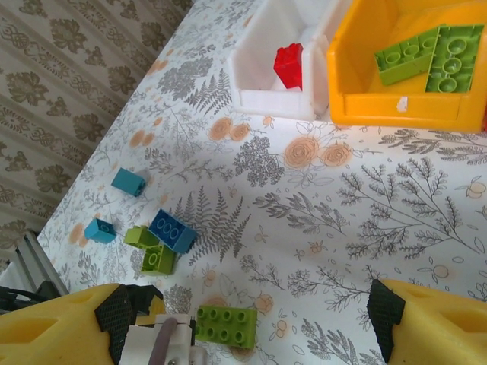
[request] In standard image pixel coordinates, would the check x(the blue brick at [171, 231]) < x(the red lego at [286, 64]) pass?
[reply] yes
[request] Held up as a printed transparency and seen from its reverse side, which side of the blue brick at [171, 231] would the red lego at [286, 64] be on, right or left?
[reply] left
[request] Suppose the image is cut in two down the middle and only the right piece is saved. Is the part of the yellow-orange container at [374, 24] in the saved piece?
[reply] yes
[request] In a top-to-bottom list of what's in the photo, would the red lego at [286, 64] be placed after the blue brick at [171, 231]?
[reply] no
